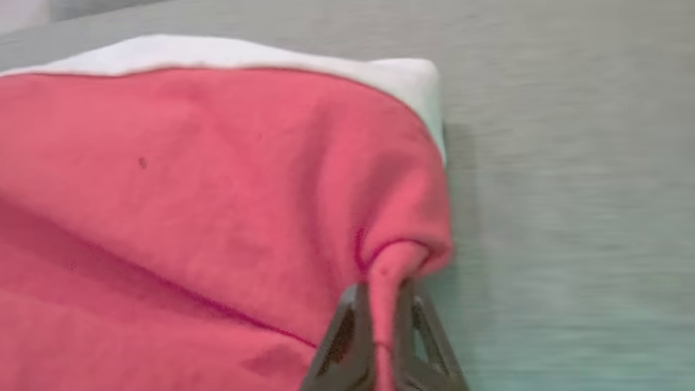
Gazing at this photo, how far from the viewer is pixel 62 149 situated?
0.506 feet

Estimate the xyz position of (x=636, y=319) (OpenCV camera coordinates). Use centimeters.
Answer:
(6.2, 2.6, 10.6)

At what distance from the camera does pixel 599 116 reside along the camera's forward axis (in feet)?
0.495

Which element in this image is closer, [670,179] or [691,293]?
[691,293]

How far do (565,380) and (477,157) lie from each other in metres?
0.068

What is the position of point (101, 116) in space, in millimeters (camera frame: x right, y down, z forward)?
(-73, -23, 164)

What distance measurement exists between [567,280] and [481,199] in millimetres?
32

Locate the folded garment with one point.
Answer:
(71, 257)

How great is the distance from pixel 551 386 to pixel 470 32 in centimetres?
13.8

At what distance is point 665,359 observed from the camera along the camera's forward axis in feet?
0.324

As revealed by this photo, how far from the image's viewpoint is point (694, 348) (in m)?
0.099

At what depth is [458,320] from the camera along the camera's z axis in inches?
4.48

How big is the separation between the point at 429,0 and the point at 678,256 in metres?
0.148

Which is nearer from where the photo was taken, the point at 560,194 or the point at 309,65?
the point at 560,194

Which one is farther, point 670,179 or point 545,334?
point 670,179

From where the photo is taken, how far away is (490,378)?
0.340 feet

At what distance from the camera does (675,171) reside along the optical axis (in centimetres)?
13.1

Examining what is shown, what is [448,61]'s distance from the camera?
0.609ft
